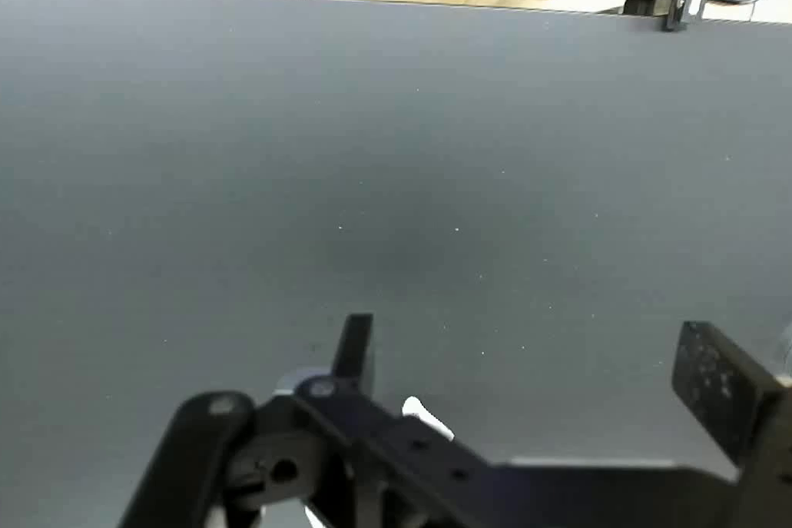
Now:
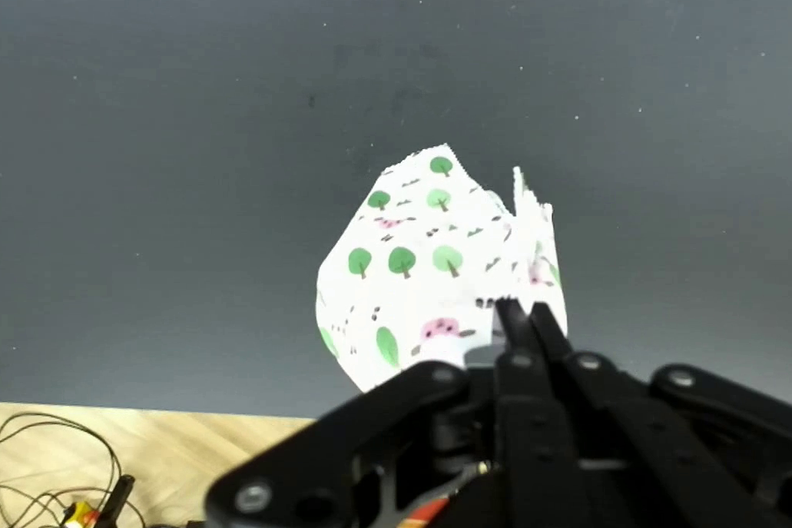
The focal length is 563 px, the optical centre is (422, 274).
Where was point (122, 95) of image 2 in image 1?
[191, 351]
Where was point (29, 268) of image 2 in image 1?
[113, 459]
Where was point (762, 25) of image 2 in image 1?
[588, 300]
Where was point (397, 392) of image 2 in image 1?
on the gripper
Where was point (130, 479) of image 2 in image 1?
out of view
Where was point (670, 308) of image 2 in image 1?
hidden
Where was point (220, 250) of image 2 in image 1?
hidden
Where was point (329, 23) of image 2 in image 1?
[322, 308]
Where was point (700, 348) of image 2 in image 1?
hidden
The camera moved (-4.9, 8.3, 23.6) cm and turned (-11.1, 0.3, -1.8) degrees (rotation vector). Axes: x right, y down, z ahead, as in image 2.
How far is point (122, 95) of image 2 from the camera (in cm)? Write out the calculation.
Same point in image 1: (191, 351)
Lens distortion: small
Without the rotation = (191, 351) rotated by (11.1, -0.3, 1.8) degrees = (188, 234)
Disparity in y = 234 - 95 = 139 px
Pixels from centre = 234 - 274 = -40 px
Depth = (focal length * move down - pixels from centre * move ahead) / disparity = (563 * 8.3 - (-40) * 23.6) / 139 = (4672.9 - (-944)) / 139 = 5616.9 / 139 = 40.4 cm
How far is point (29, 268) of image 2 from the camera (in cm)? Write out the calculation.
Same point in image 1: (113, 459)
Lens distortion: small
Without the rotation = (113, 459) rotated by (11.1, -0.3, 1.8) degrees = (118, 335)
Disparity in x = 118 - 29 = 89 px
Pixels from centre = 118 - 422 = -304 px
Depth = (focal length * move right - pixels from centre * move ahead) / disparity = (563 * (-4.9) - (-304) * 23.6) / 89 = (-2758.7 - (-7174.4)) / 89 = 4415.7 / 89 = 49.6 cm
